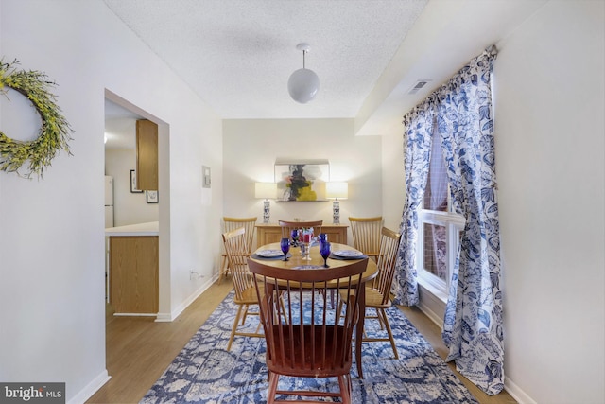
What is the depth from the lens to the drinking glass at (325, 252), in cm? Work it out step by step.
Edge pixels: (324, 241), (324, 267)
Physical span across the line of sight ~ 18.1 cm
Span in the image = 267 - 241 = 26 px
Focal length ~ 270 px
Depth = focal length * physical span / span in the image = 270 * 18.1 / 26 = 188.0 cm
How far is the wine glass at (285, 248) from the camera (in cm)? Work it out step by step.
Edge pixels: (285, 238), (285, 261)
Physical span across the line of sight ~ 17.0 cm
Span in the image = 261 - 238 = 23 px
Depth = focal length * physical span / span in the image = 270 * 17.0 / 23 = 199.6 cm
